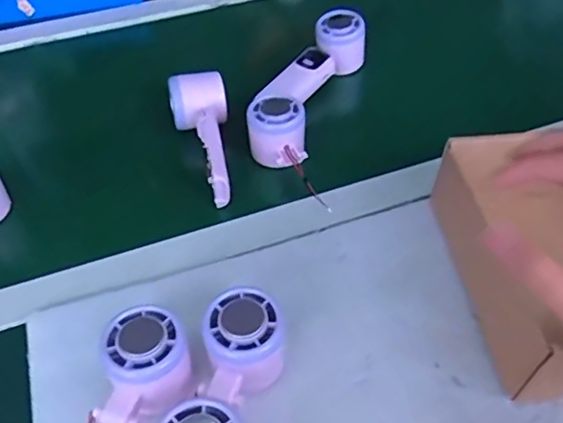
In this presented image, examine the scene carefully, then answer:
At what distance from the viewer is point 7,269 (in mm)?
923

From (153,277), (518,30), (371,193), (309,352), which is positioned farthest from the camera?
(518,30)

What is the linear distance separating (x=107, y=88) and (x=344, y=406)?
0.735 metres

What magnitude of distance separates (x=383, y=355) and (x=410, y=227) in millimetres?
127

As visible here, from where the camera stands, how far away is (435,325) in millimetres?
440

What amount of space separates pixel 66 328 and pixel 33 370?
0.126 feet

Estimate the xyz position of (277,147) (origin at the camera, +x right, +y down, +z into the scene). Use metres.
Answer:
(-0.004, -0.062, 0.561)

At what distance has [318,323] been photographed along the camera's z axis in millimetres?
446

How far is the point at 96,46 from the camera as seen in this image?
0.929 m

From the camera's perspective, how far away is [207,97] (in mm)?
598

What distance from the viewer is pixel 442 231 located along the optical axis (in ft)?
1.608

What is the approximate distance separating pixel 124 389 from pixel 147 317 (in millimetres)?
47

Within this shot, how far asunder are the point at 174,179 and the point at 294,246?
0.613 metres

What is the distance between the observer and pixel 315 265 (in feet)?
1.583

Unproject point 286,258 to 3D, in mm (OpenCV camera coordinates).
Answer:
(4, 39, 486)

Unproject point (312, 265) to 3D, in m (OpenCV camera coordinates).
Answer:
(0.026, 0.045, 0.482)

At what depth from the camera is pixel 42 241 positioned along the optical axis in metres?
0.940

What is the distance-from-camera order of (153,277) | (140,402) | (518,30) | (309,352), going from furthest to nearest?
(518,30) > (153,277) > (309,352) > (140,402)

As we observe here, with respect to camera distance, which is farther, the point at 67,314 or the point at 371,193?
the point at 371,193

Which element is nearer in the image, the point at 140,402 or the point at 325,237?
the point at 140,402

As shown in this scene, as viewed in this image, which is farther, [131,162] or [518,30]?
[518,30]

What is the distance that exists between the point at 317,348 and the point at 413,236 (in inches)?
5.33

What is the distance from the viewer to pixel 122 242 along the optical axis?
1.031m
